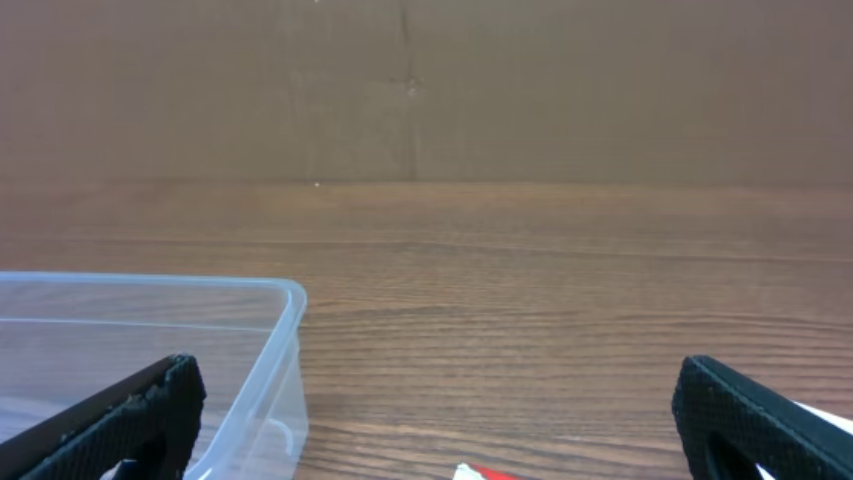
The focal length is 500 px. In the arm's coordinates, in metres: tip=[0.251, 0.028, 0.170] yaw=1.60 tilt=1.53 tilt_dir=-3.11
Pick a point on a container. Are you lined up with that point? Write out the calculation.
Container: at (52, 333)
Going straight down, the gripper lands: below the picture
Gap right in the picture ≈ -0.249 m
Gap up in the picture ≈ 0.172 m
Picture right, in the arm's axes = (cos(yaw), sin(yaw)) = (cos(1.60), sin(1.60)) = (-0.029, 1.000)
Picture up, in the arm's axes = (-sin(yaw), cos(yaw)) = (-1.000, -0.029)
Move = gap right × picture right + gap up × picture up = -0.249 × (-0.029, 1.000) + 0.172 × (-1.000, -0.029) = (-0.165, -0.254) m
New position = tip + move = (0.251, 0.028) + (-0.165, -0.254) = (0.086, -0.226) m
Distance to move = √((-0.165)² + (-0.254)²) = 0.303 m
Lined up (within 0.02 m)? 0.303 ≥ 0.02, so no
